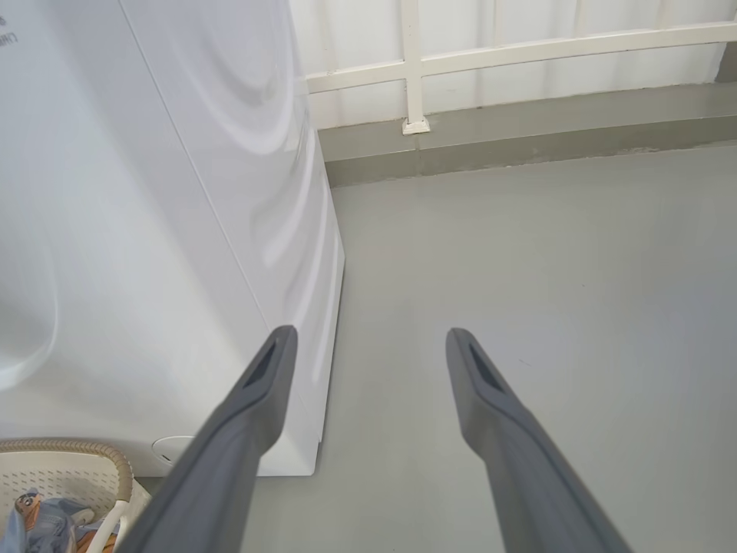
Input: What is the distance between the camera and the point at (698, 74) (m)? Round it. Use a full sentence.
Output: The estimated depth of the point at (698, 74) from the camera is 0.97 m.
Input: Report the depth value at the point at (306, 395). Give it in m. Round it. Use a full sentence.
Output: The distance between the lens and the point at (306, 395) is 0.41 m.
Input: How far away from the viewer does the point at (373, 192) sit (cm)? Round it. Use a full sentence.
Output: Seen from the camera, the point at (373, 192) lies at a depth of 92 cm.
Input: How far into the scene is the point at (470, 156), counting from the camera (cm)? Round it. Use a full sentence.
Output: The camera is separated from the point at (470, 156) by 91 cm.
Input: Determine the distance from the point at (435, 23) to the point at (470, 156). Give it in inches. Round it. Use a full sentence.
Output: Between the point at (435, 23) and the point at (470, 156), the distance is 13 in.
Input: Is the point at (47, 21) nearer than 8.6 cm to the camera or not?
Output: No
